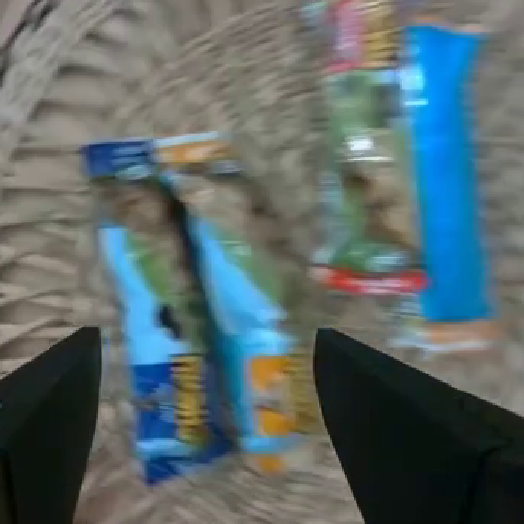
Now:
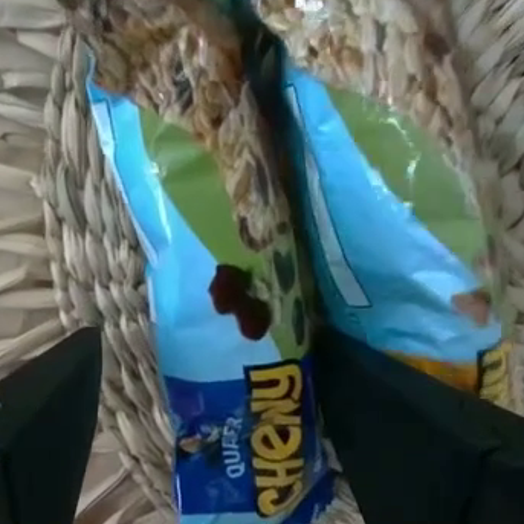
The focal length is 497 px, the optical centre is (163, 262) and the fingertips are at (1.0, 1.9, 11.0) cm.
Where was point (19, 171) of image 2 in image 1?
[56, 262]
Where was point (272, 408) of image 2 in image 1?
[185, 379]
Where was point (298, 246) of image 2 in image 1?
[201, 299]
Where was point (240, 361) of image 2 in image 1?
[167, 352]
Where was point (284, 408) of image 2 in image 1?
[192, 379]
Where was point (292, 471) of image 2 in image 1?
[201, 416]
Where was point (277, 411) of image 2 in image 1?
[187, 381]
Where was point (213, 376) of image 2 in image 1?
[153, 361]
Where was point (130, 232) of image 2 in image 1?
[112, 296]
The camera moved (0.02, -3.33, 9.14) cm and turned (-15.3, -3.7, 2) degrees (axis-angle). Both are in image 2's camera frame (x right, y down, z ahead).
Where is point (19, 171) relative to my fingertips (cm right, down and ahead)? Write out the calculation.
In image 1: (56, 262)
Lens distortion: small
Without the rotation = (56, 262) rotated by (15.3, 3.7, -2) degrees = (84, 130)
Shift in x = 84 - 19 = 65 px
Pixels from centre = 84 - 163 = -79 px
Depth = (focal length * move right - pixels from centre * move ahead) / shift = (497 * 0.02 - (-79) * 9.14) / 65 = (9.94 - (-722.06)) / 65 = 732 / 65 = 11.3 cm
Right of the camera = (x - centre x) * depth / focal length = (19 - 163) * 11.3 / 497 = -3.3 cm
Down from the camera = (y - centre y) * depth / focal length = (171 - 262) * 11.3 / 497 = -2.1 cm
From the fingertips = (right, down, depth) - fingertips = (-3.3, -2.1, 11.3) - (1.0, 1.9, 11.0) = (-4.3, -4.0, 0.3) cm
Between the fingers? no
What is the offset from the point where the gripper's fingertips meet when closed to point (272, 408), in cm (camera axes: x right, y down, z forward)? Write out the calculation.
In image 1: (185, 379)
Lens distortion: small
Without the rotation = (185, 379) rotated by (15.3, 3.7, -2) degrees = (218, 243)
Shift in y = 243 - 408 = -165 px
Pixels from centre = 243 - 262 = -19 px
Depth = (focal length * move down - pixels from centre * move ahead) / shift = (497 * (-3.33) - (-19) * 9.14) / (-165) = (-1655.01 - (-173.66)) / (-165) = -1481.35 / (-165) = 9.0 cm
Right of the camera = (x - centre x) * depth / focal length = (272 - 163) * 9.0 / 497 = 2.0 cm
Down from the camera = (y - centre y) * depth / focal length = (408 - 262) * 9.0 / 497 = 2.6 cm
From the fingertips = (right, down, depth) - fingertips = (2.0, 2.6, 9.0) - (1.0, 1.9, 11.0) = (1.0, 0.7, -2.0) cm
Between the fingers? yes
